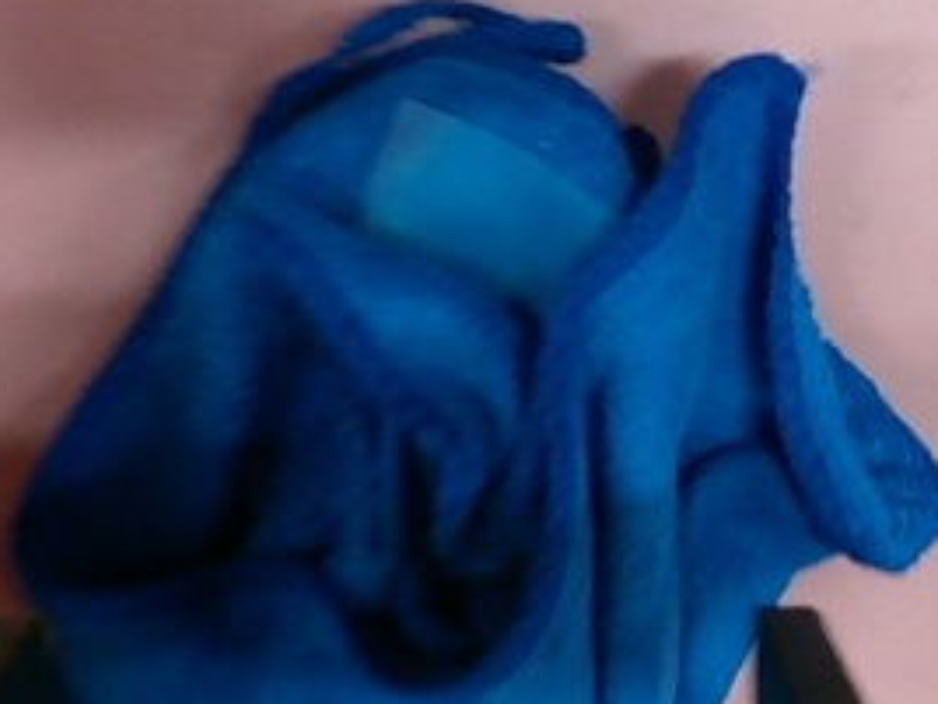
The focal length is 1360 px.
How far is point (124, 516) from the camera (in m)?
0.21
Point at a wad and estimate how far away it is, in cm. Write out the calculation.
Location: (449, 499)
Opposite edges: (29, 596), (816, 322)
Span in the image = √((816 - 29)² + (596 - 322)²) = 833 px
True span ≈ 12.8 cm
Distance = focal length · true span / span in the image = 1360 · 12.8 / 833 = 20.9 cm
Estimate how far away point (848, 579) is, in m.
0.23
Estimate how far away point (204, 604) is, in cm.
20.9
